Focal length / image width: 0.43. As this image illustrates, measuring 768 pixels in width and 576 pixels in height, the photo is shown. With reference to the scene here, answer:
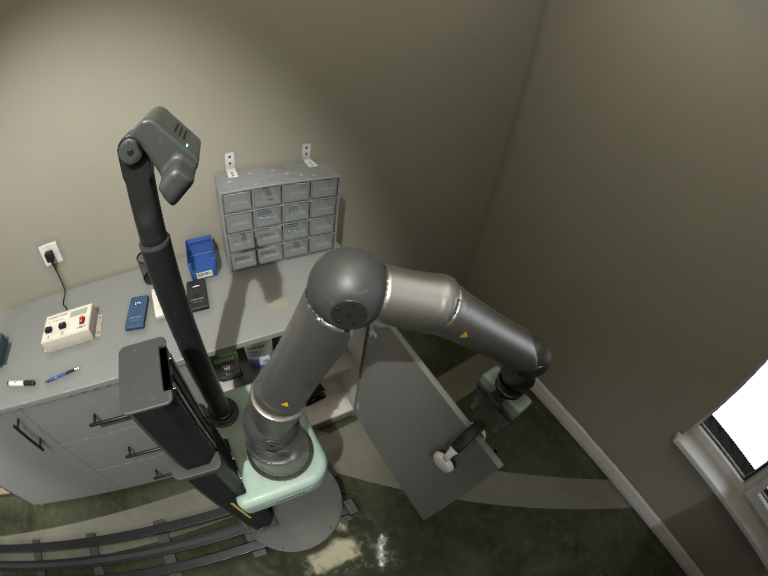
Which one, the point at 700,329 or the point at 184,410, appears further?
the point at 700,329

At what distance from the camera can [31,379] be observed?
0.540m

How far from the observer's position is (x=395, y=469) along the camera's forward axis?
1.277 meters

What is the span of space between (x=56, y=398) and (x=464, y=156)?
74.61 inches

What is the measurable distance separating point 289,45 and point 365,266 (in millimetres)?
912

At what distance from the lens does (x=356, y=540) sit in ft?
3.676

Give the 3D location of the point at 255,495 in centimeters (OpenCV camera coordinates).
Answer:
(-29.0, 46.8, 59.8)

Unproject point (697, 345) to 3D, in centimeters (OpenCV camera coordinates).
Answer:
(135.8, 24.9, 94.4)

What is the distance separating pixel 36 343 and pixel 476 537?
1.919 metres

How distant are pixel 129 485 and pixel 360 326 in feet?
4.988

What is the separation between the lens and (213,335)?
83.2 centimetres

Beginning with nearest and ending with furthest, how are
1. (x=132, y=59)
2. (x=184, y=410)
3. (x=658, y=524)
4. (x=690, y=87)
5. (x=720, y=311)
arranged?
(x=184, y=410) < (x=132, y=59) < (x=690, y=87) < (x=720, y=311) < (x=658, y=524)

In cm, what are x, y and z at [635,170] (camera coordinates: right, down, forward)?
(108.2, -50.5, 105.8)

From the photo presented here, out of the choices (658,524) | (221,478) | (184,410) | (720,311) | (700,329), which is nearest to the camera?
(184,410)

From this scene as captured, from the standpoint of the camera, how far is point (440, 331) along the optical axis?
1.347 ft

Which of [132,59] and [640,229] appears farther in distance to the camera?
[640,229]

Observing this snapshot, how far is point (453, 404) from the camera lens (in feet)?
2.680

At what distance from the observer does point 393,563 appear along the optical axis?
1.055 meters

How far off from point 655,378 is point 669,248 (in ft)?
2.038

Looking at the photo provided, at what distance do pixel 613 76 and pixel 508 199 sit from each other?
35.98 inches

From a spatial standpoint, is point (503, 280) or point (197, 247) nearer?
point (197, 247)

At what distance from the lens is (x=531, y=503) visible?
130.5cm

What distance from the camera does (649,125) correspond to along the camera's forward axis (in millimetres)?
930
